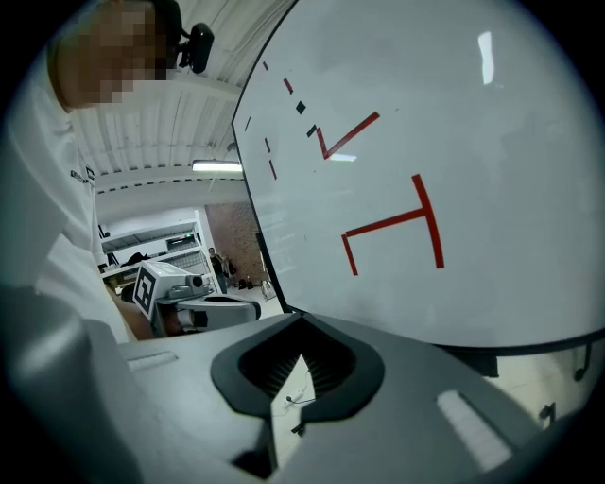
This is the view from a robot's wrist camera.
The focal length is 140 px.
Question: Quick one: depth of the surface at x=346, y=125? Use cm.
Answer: 18.4 cm.

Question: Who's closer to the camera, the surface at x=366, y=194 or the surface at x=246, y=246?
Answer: The surface at x=366, y=194.

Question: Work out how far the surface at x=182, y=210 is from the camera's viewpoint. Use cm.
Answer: 309.8 cm.

